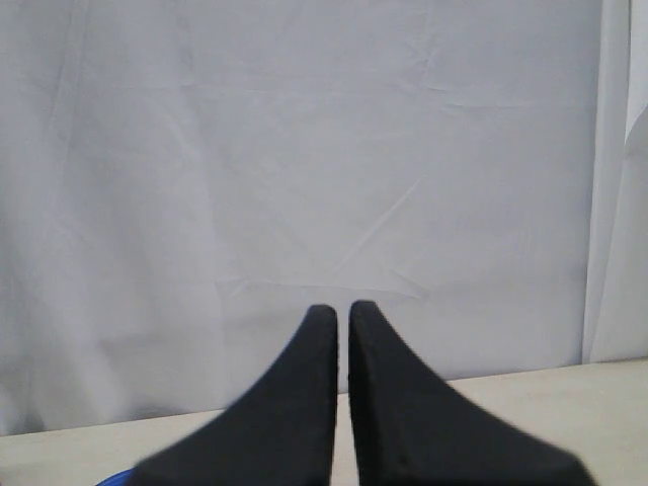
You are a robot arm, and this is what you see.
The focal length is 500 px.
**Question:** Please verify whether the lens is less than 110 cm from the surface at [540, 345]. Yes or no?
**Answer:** Yes

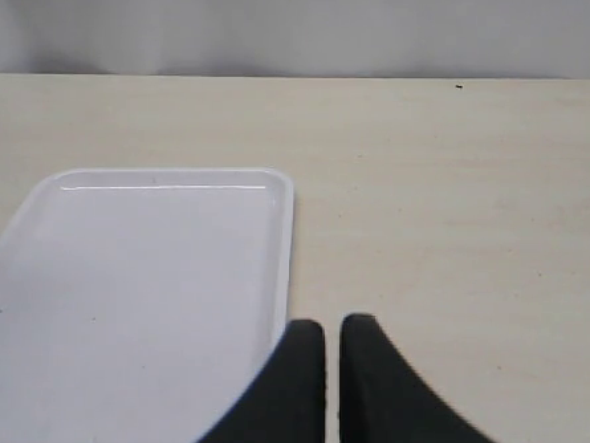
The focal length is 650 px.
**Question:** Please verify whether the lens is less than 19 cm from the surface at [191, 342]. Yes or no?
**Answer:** No

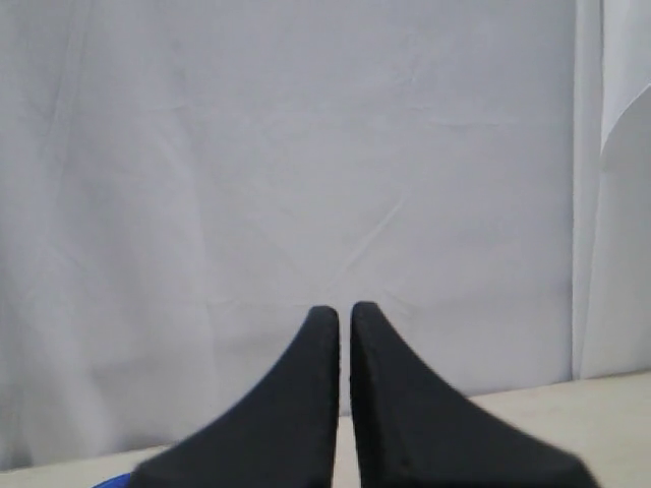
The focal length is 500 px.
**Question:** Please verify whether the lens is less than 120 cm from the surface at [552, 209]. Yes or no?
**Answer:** Yes

